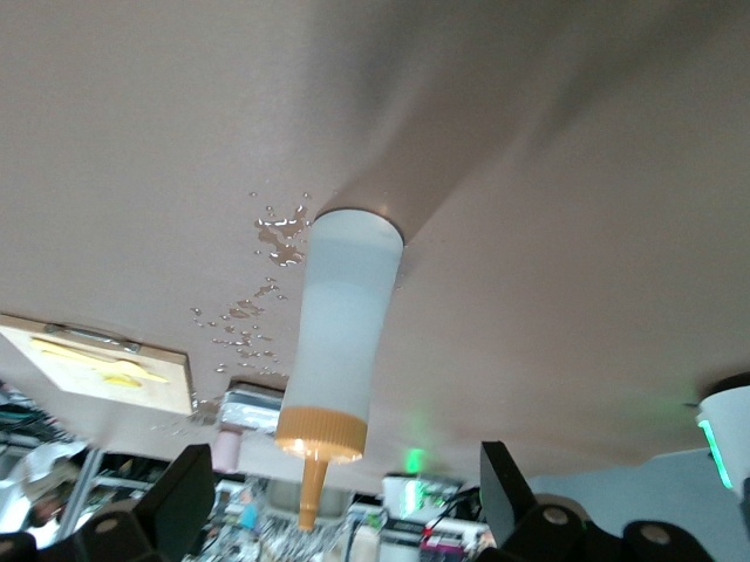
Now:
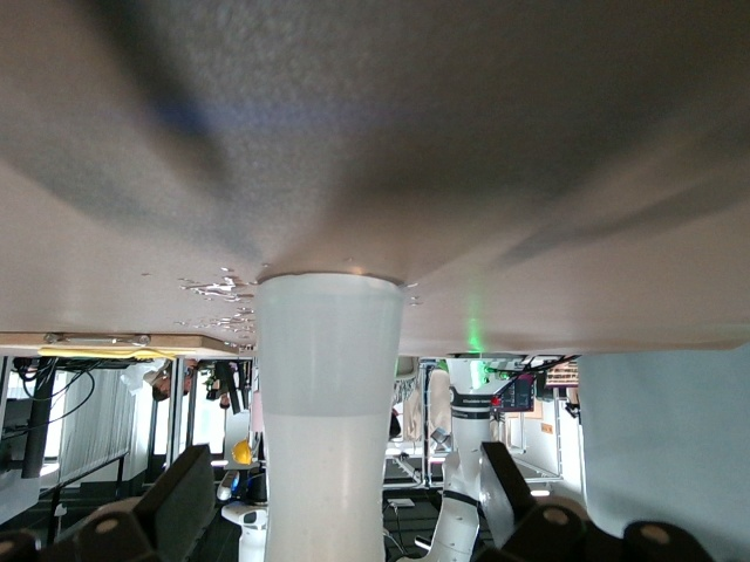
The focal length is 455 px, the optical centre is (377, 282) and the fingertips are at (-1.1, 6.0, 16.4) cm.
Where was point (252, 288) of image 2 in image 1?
[302, 234]
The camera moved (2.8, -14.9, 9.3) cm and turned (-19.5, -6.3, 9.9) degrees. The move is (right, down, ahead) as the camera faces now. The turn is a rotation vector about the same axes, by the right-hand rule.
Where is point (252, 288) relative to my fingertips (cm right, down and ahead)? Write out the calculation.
Match in image 1: (302, 234)
Lens distortion: small
Without the rotation = (302, 234) rotated by (19.5, 6.3, -9.9) degrees = (326, 78)
Parallax in y = 78 - 288 = -210 px
Pixels from centre = 78 - 282 = -204 px
Depth = (focal length × move down - pixels from centre × move ahead) / parallax = (455 × (-14.9) - (-204) × 9.3) / (-210) = (-6779.5 - (-1897.2)) / (-210) = -4882.3 / (-210) = 23.2 cm
Right of the camera = (x - centre x) × depth / focal length = (252 - 377) × 23.2 / 455 = -6.4 cm
Down from the camera = (y - centre y) × depth / focal length = (288 - 282) × 23.2 / 455 = 0.3 cm
From the fingertips = (right, down, depth) - fingertips = (-6.4, 0.3, 23.2) - (-1.1, 6.0, 16.4) = (-5.3, -5.7, 6.8) cm
Is that point where the fingertips would close? no
